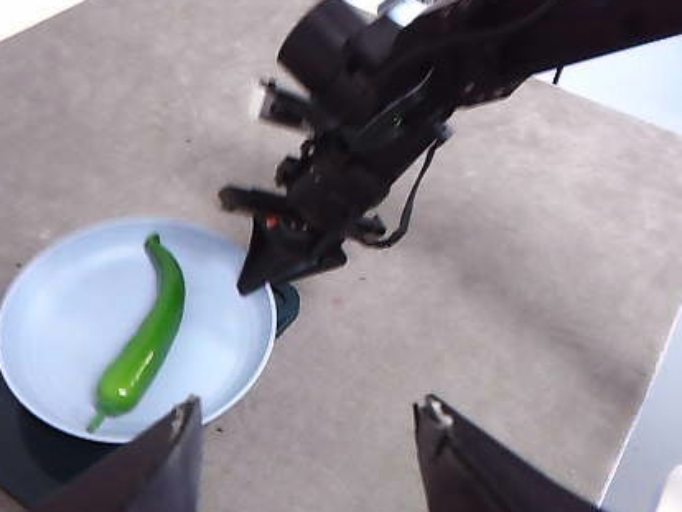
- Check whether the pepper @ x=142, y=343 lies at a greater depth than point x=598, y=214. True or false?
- False.
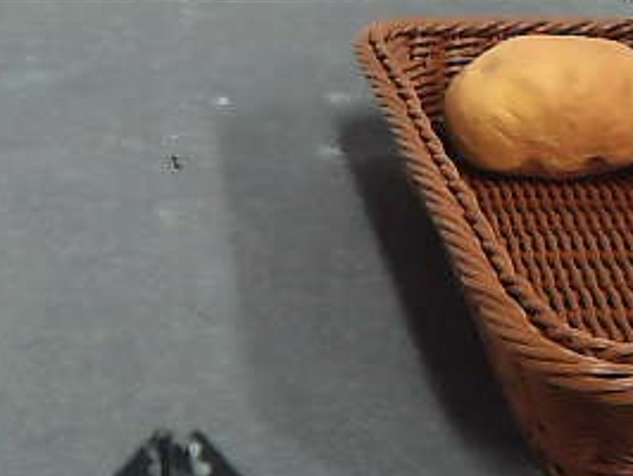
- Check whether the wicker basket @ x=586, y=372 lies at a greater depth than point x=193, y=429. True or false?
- False.
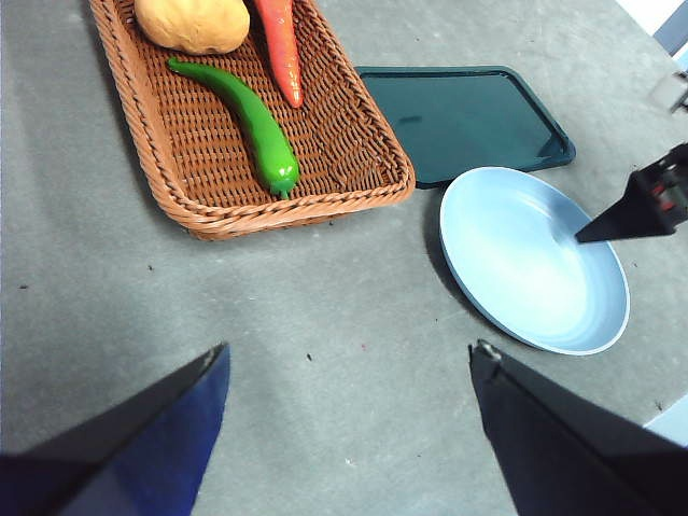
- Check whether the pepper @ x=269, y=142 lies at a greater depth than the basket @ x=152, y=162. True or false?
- True.
